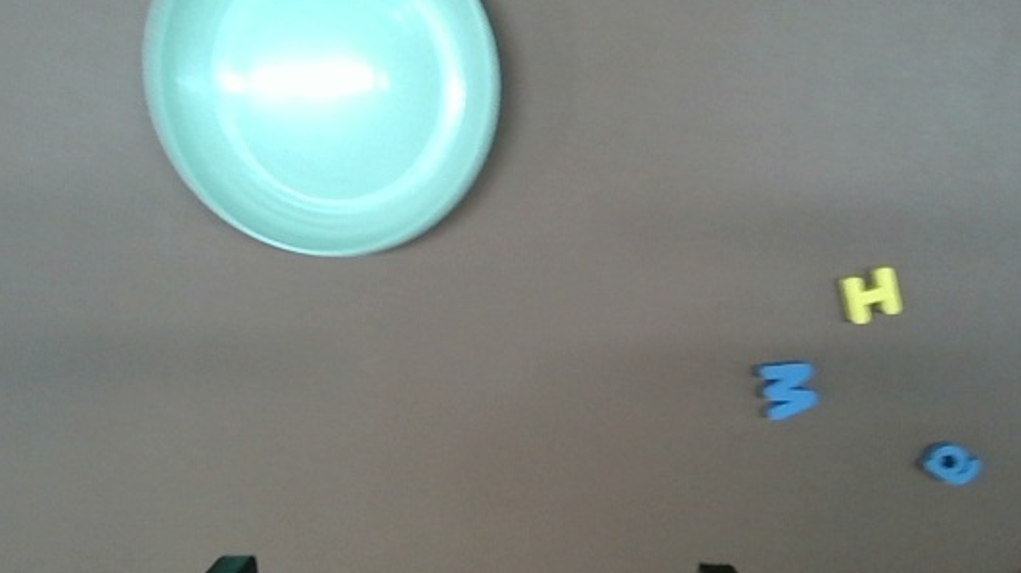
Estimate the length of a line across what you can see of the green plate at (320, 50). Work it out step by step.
Physical span ≈ 20.2 cm
Opposite edges: (144, 72), (499, 72)
Span in pixels = 499 - 144 = 355 px
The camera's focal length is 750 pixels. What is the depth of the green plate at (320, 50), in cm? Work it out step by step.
Distance = focal length * physical span / span in pixels = 750 * 20.2 / 355 = 42.7 cm
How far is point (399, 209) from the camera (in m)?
0.45
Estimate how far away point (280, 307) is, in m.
0.48
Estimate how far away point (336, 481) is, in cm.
50.8
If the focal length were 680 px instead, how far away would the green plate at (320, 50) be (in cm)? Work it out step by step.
Distance = focal length * physical span / span in pixels = 680 * 20.2 / 355 = 38.7 cm
